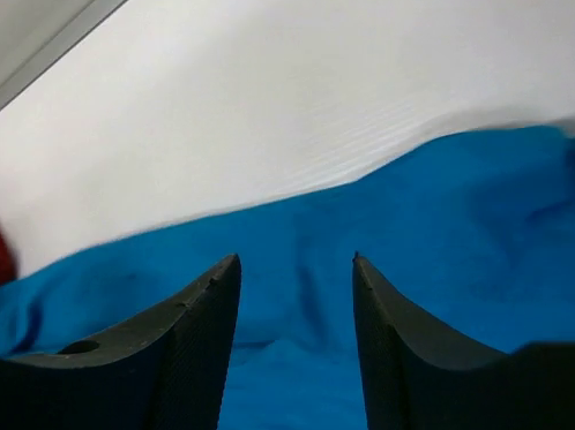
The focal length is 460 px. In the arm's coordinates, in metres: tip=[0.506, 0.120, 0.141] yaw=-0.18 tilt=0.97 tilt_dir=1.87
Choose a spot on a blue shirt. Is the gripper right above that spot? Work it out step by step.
Blue shirt: pixel (453, 234)
Going straight down, the gripper lands at: (422, 234)
Error right in the image ≈ 0.017 m
Error up in the image ≈ 0.001 m
Image right, in the arm's axes = (cos(yaw), sin(yaw)) = (cos(-0.18), sin(-0.18)) = (0.984, -0.179)
Image up, in the arm's axes = (-sin(yaw), cos(yaw)) = (0.179, 0.984)
Move = error right × image right + error up × image up = 0.017 × (0.984, -0.179) + 0.001 × (0.179, 0.984) = (0.017, -0.002) m
New position = tip + move = (0.506, 0.120) + (0.017, -0.002) = (0.523, 0.118) m
Distance to move = √(0.017² + (-0.002)²) = 0.017 m
Lined up (within 0.02 m)? 0.017 < 0.02, so yes
